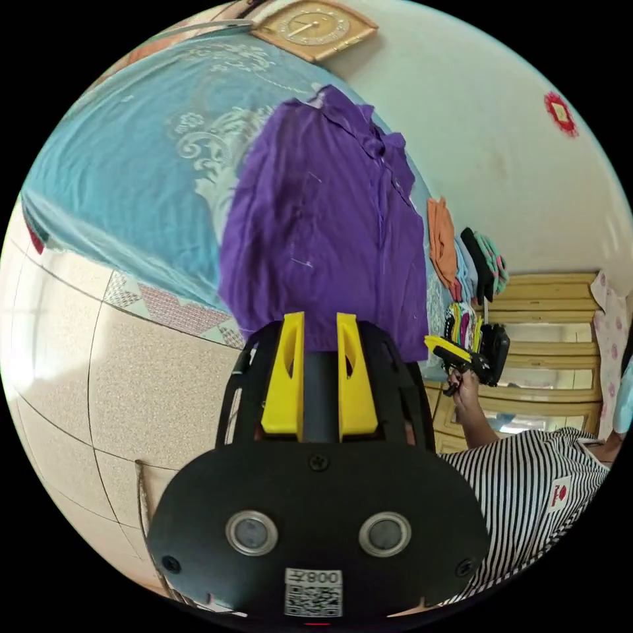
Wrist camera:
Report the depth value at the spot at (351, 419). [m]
0.064 meters
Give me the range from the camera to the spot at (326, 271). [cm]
28.8 centimeters
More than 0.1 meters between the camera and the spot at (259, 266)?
yes
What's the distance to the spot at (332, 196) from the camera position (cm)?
30.2 centimeters
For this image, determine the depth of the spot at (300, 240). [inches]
10.0 inches
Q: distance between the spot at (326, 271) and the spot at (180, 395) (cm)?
76.4 centimeters
